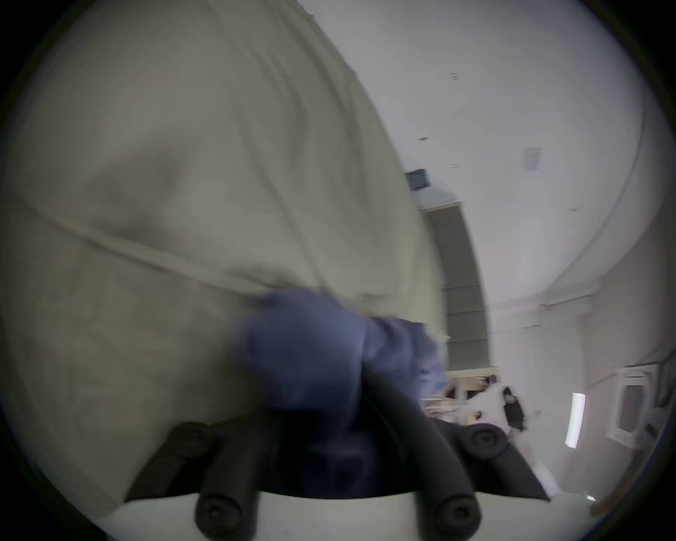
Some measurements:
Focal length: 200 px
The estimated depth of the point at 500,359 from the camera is 76.5 cm.
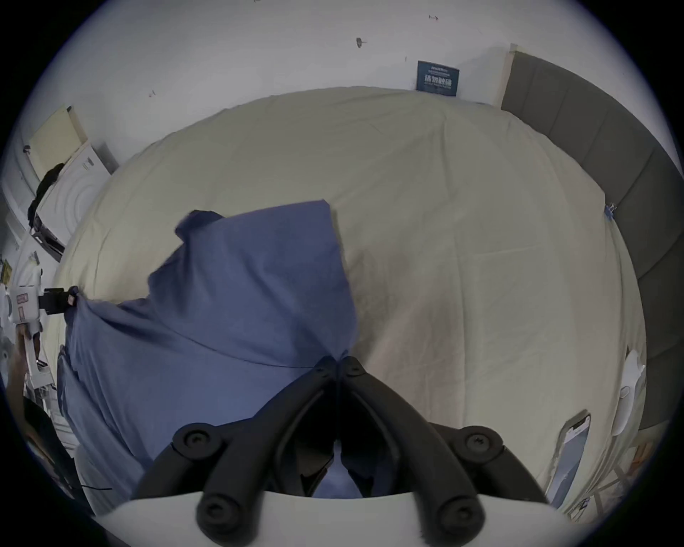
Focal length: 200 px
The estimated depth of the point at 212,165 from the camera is 27.4 cm.
